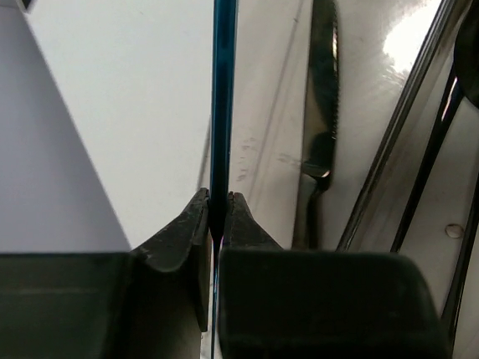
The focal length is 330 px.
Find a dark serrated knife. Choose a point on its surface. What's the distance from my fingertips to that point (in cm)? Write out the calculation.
Where the fingertips would meet: pixel (222, 198), depth ≈ 14.9 cm
Dark serrated knife: pixel (321, 107), depth ≈ 18.8 cm
Forward = object depth − fingertip depth = 18.8 − 14.9 = 3.9 cm
Right of the fingertips ≈ 5.5 cm
Down from the fingertips ≈ -4.8 cm
Total distance = √(forward² + right² + down²) = √(3.9² + 5.5² + (-4.8)²) = 8.3 cm
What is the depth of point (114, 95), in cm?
29.3
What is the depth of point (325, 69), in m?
0.18
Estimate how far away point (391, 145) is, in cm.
17.1
